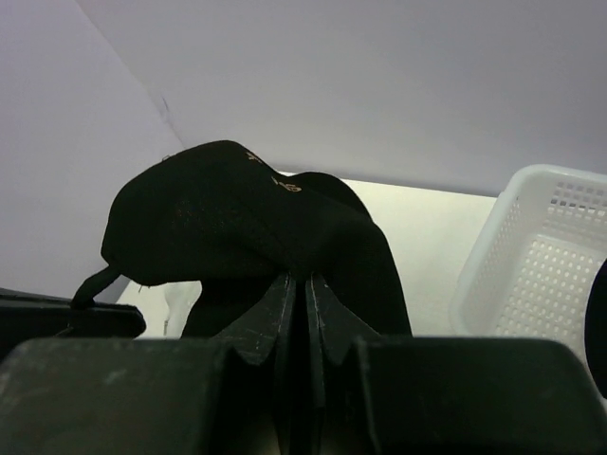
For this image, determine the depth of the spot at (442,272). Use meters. 0.543 m
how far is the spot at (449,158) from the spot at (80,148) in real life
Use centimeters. 60.7 cm
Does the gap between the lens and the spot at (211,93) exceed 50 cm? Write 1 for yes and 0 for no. 1
